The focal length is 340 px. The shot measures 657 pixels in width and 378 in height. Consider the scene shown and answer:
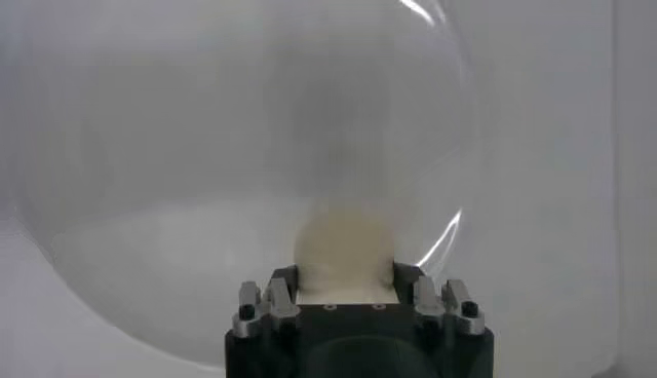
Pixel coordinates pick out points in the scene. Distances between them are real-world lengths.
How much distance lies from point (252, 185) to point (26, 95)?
0.457 feet

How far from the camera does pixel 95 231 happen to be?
0.699ft

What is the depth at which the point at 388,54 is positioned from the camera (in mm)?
256

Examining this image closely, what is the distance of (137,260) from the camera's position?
0.223m

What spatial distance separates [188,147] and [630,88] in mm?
412

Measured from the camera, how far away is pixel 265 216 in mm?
248

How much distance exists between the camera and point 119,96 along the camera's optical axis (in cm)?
21.5

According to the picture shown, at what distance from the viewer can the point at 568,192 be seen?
1.080ft

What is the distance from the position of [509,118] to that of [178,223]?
28.9 centimetres

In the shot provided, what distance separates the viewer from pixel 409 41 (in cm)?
25.4

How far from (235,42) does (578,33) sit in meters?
0.314

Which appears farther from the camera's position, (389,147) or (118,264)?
(389,147)

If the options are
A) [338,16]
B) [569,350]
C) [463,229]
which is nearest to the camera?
[338,16]

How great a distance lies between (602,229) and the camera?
34.6 cm

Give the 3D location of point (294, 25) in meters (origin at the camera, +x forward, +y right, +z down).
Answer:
(0.240, -0.026, -0.121)

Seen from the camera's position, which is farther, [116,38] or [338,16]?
[338,16]

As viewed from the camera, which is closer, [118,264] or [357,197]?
[118,264]

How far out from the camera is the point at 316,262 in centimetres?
22.6

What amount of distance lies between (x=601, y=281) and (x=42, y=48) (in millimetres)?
509

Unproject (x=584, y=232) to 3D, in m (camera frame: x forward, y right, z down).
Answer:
(0.340, 0.257, 0.038)

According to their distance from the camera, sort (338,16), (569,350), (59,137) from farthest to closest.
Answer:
(569,350) > (338,16) > (59,137)

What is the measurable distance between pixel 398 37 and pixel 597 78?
0.223 m

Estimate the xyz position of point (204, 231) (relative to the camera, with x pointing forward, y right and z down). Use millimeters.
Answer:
(237, -89, 25)
